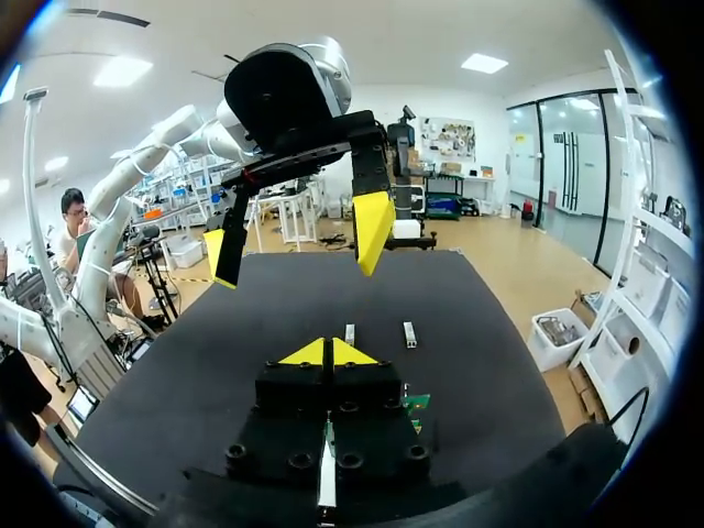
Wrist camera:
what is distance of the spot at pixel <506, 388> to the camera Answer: 20.9 cm
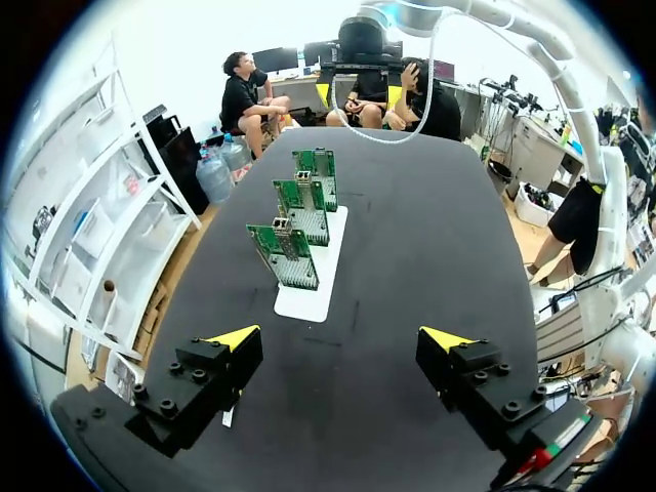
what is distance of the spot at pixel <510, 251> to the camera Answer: 34.1 cm
